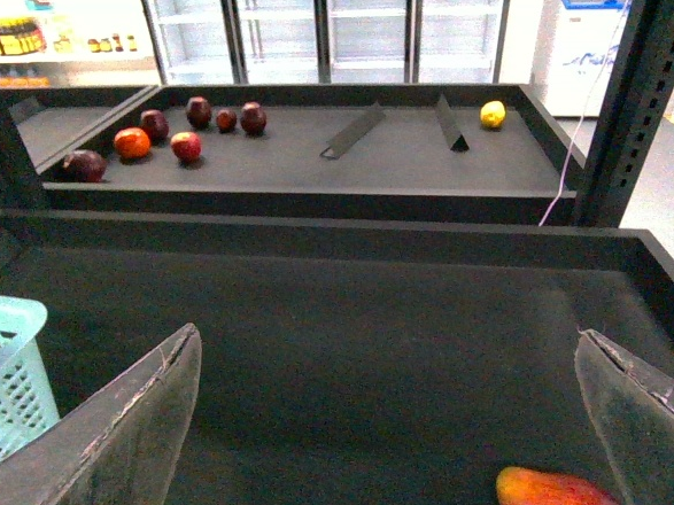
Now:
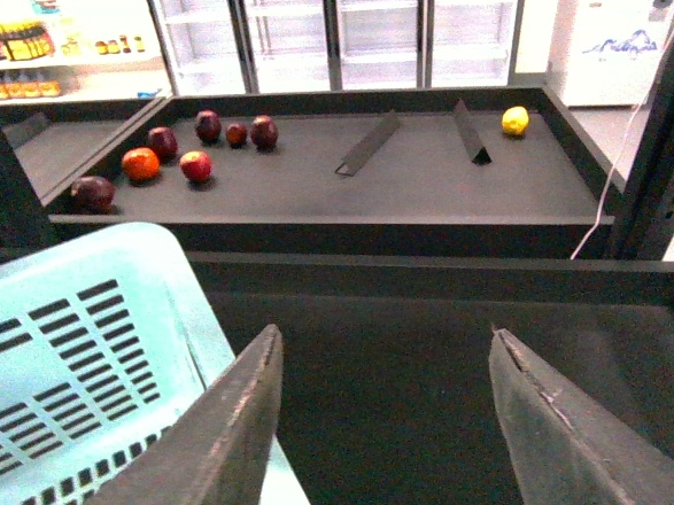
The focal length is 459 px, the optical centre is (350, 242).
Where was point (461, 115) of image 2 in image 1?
[442, 109]
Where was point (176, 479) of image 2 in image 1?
on the gripper
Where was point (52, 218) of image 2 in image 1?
[45, 185]
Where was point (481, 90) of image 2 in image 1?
[462, 86]
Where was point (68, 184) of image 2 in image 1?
[59, 158]
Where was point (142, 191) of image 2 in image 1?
[134, 167]
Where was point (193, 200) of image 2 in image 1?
[182, 175]
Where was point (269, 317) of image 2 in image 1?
[252, 275]
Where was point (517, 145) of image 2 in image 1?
[494, 136]
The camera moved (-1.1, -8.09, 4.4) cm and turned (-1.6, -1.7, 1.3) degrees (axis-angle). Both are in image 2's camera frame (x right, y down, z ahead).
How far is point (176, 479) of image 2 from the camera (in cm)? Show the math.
Match in image 1: it moves with the camera, so can't triangulate
Depth by eye ≈ 5.9 cm
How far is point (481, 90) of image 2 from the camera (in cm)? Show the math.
Match in image 1: (462, 86)
Lens distortion: small
Corrected for the turn = (462, 86) rotated by (1.6, 1.7, -1.3) degrees = (474, 68)
Shift in y = 68 - 90 = -22 px
Pixels from centre = 68 - 242 = -174 px
Depth = (focal length × move down - pixels from centre × move ahead) / shift = (459 × (-8.09) - (-174) × 4.4) / (-22) = (-3713.31 - (-765.6)) / (-22) = -2947.71 / (-22) = 134.0 cm
